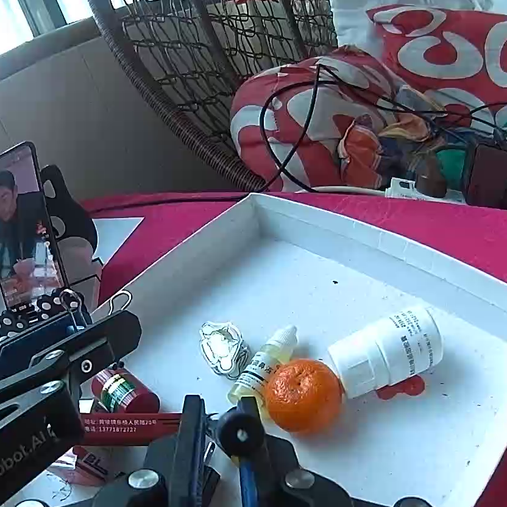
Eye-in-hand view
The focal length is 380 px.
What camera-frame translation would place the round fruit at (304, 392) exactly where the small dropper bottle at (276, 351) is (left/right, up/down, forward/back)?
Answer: Left: 9 mm / up: 17 mm / forward: 36 mm
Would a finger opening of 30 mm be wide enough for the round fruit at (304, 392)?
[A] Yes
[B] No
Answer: B
